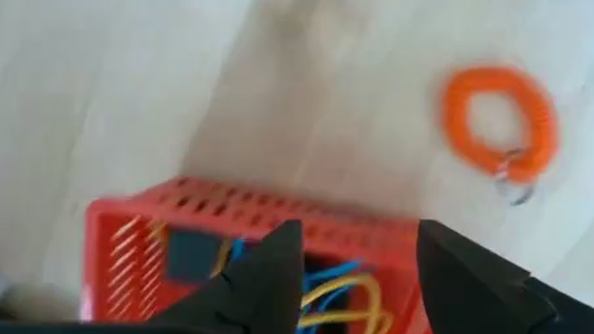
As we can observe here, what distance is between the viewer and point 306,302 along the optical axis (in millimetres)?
180

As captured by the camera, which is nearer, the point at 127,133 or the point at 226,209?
the point at 226,209

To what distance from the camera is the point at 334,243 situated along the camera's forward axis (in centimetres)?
14.9

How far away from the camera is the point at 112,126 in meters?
0.19

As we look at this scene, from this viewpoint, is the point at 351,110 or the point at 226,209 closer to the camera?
the point at 226,209

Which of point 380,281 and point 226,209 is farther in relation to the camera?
point 380,281

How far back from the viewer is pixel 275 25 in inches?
6.87

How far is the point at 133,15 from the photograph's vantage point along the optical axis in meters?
0.18

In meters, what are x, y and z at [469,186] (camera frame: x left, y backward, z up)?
(-0.081, -0.196, -0.009)

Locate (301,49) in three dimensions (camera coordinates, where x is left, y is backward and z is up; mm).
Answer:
(-2, -177, 49)

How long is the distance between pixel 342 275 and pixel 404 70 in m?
0.09

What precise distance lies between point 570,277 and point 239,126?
18.3 cm

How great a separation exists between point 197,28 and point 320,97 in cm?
5.8

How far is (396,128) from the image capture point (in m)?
0.19

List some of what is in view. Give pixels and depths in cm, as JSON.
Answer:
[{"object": "red tray", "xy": [131, 240], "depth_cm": 17.5}]

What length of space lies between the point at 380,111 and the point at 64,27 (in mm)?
136

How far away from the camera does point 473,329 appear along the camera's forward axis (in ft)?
0.24

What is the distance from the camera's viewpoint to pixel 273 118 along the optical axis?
0.19 meters
